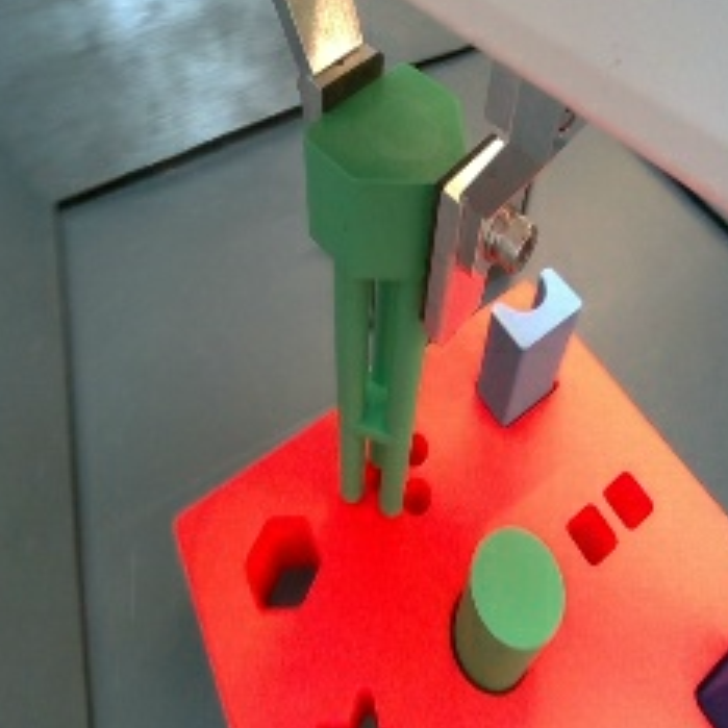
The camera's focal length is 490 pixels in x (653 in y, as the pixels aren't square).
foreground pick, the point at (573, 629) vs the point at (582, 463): The point at (573, 629)
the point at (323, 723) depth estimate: 199 mm
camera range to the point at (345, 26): 131 mm
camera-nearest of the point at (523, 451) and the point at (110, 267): The point at (523, 451)
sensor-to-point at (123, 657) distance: 259 mm
